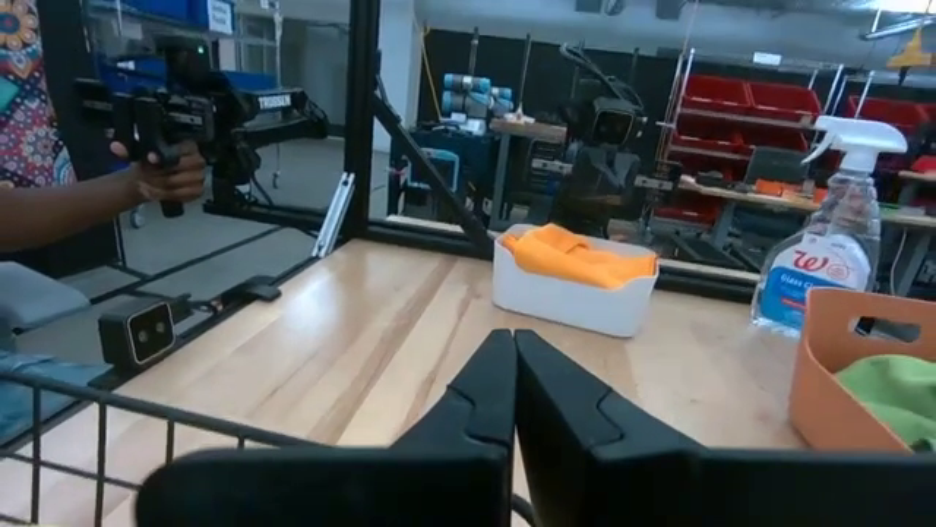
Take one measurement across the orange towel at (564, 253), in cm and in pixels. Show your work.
True size ≈ 18.3 cm
Edge pixels: (503, 240), (655, 273)
Size in pixels = √((655 - 503)² + (273 - 240)²) = 156 px
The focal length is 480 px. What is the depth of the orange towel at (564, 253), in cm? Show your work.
Distance from the camera = focal length × true size / size in pixels = 480 × 18.3 / 156 = 56.3 cm
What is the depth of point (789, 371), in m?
0.525
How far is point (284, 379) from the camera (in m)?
0.401
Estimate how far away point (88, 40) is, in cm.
209.3
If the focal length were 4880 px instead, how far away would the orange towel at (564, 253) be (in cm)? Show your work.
Distance from the camera = focal length × true size / size in pixels = 4880 × 18.3 / 156 = 572.5 cm
